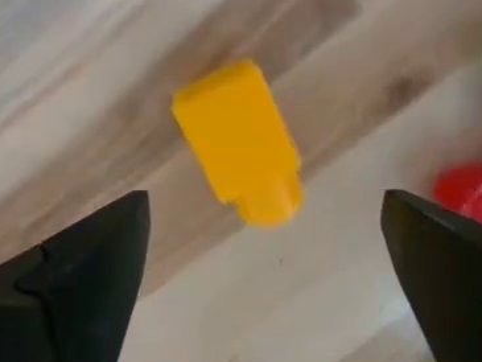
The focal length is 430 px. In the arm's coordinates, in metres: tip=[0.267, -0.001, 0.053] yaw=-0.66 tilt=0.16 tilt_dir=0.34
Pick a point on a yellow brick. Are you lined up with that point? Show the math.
Yellow brick: pixel (239, 156)
Going straight down, the gripper lands at: (254, 170)
Error right in the picture ≈ -0.005 m
Error up in the picture ≈ 0.005 m
Picture right, in the arm's axes = (cos(yaw), sin(yaw)) = (cos(-0.66), sin(-0.66)) = (0.790, -0.613)
Picture up, in the arm's axes = (-sin(yaw), cos(yaw)) = (0.613, 0.790)
Move = error right × picture right + error up × picture up = -0.005 × (0.790, -0.613) + 0.005 × (0.613, 0.790) = (-0.001, 0.007) m
Goal = tip + move = (0.267, -0.001) + (-0.001, 0.007) = (0.266, 0.006) m
Distance to move = √((-0.001)² + 0.007²) = 0.007 m
Lined up (within 0.02 m)? 0.007 < 0.02, so yes
